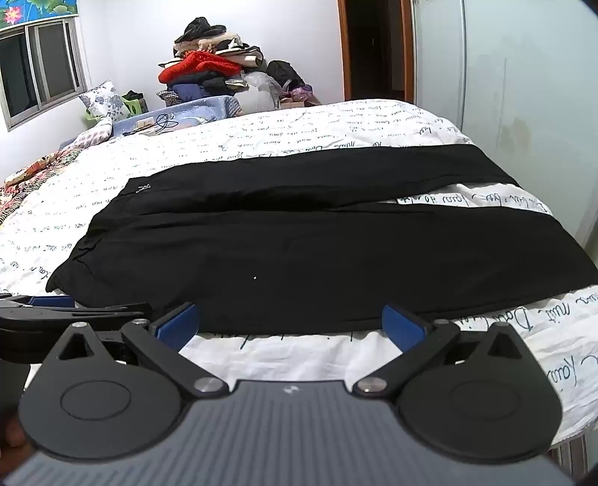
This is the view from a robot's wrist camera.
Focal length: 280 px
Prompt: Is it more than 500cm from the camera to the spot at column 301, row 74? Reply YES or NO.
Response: NO

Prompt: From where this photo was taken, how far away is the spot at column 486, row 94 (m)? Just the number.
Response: 0.677

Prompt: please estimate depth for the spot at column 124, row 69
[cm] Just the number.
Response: 235.1

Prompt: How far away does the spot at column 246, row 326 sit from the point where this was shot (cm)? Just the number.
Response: 23.5

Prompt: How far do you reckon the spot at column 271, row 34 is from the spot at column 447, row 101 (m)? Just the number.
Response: 2.109

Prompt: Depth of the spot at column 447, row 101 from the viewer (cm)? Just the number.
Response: 103.5

